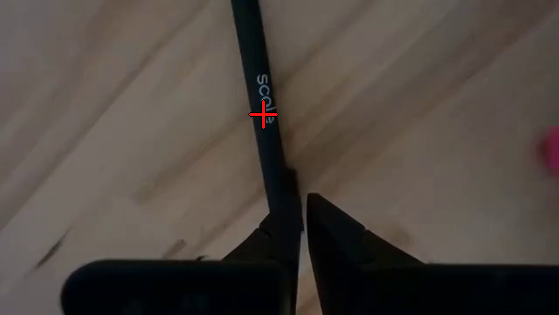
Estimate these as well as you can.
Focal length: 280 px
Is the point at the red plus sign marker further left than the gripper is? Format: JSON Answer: {"result": true}
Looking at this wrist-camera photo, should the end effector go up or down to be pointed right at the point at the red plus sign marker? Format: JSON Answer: {"result": "up"}
